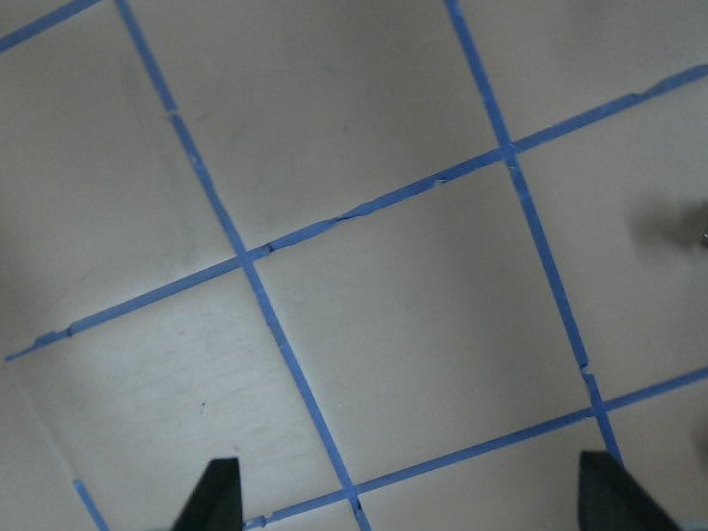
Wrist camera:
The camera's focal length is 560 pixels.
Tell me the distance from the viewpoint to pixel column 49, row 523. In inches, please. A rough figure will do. 22 inches
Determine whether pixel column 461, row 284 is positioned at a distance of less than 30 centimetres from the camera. no
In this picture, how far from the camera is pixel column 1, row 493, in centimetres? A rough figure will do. 55 centimetres
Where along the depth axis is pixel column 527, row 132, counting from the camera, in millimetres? 439 millimetres
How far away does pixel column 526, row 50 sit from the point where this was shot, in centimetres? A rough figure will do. 43 centimetres
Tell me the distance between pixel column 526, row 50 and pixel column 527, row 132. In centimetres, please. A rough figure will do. 6 centimetres
